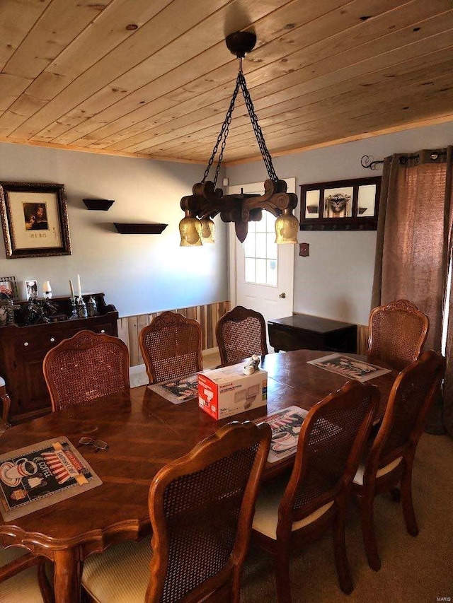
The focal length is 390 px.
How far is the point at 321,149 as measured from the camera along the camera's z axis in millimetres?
3701

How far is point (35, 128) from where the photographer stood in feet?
9.66

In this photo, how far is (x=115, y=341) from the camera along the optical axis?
7.31ft

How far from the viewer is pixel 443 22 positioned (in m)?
1.46

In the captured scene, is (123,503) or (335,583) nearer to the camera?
(123,503)

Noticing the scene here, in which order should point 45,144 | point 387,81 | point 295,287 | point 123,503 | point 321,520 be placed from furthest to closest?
1. point 295,287
2. point 45,144
3. point 387,81
4. point 321,520
5. point 123,503

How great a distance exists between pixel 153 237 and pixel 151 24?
9.48 feet

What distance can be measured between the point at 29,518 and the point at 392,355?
2.34 meters

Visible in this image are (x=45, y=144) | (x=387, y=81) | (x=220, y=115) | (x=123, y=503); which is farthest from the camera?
(x=45, y=144)

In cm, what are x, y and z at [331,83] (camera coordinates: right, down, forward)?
(56, -116, 206)

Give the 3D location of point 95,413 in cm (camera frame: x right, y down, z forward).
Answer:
(-63, 54, 186)

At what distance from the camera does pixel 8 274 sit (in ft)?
11.3

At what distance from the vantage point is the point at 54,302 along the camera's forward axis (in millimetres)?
3625

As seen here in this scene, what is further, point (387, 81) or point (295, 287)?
point (295, 287)

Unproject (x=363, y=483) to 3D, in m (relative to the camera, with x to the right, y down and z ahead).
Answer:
(0.63, 0.84, 1.78)

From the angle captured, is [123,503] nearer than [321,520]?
Yes

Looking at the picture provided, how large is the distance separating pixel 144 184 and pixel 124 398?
108 inches

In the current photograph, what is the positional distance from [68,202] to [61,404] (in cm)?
228

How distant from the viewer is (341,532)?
5.65ft

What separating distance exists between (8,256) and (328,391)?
2.91 metres

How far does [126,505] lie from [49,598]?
52 centimetres

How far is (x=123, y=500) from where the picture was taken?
126 cm

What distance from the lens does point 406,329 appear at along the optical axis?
8.61 feet
